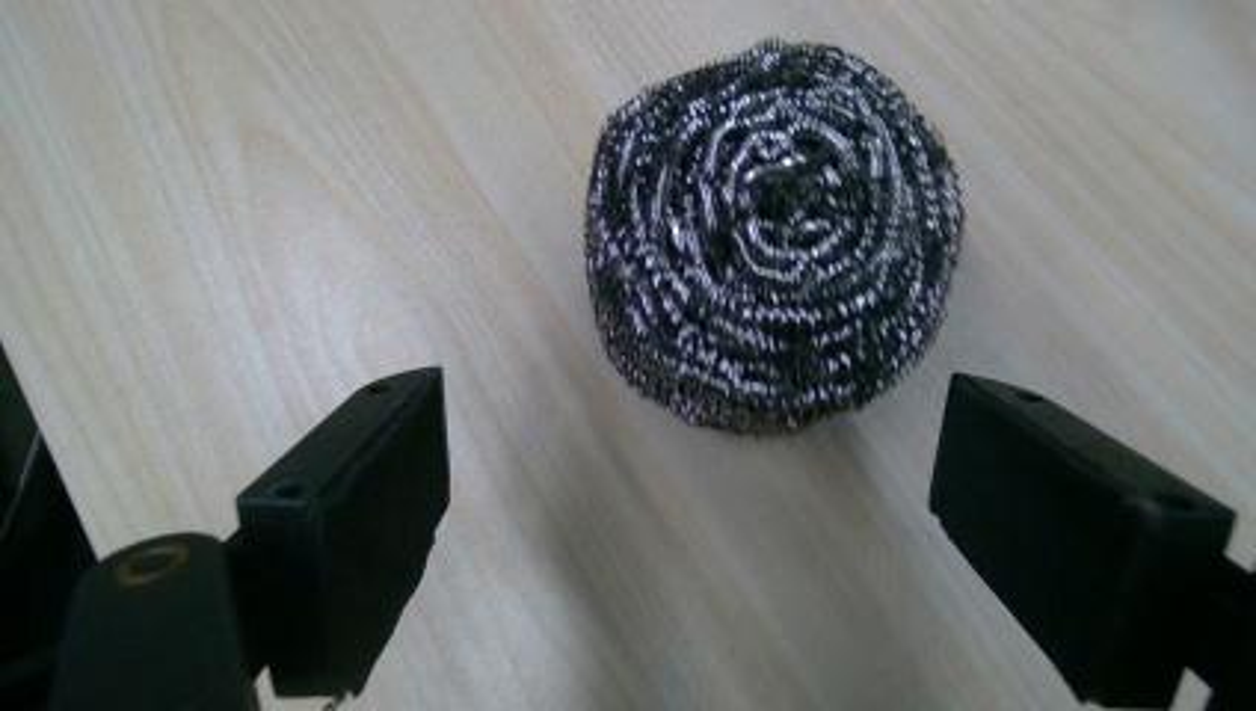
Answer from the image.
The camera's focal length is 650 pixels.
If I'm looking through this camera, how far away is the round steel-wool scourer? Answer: 9.1cm
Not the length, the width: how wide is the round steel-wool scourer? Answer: 5.8cm
